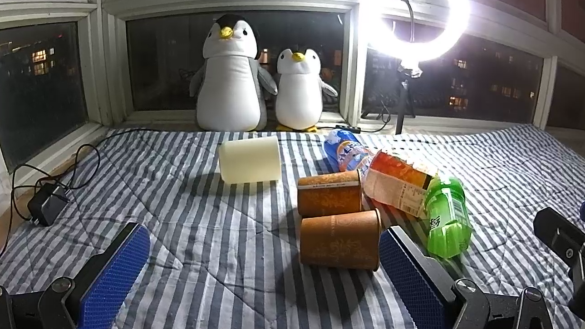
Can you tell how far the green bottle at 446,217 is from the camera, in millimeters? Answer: 286 mm
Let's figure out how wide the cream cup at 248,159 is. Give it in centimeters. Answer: 10 cm
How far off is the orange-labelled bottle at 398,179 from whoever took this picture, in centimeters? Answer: 37 cm
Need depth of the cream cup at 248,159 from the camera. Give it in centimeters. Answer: 45 cm
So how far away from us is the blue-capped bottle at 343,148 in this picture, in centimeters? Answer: 48 cm
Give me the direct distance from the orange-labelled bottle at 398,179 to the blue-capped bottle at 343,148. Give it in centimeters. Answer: 13 cm
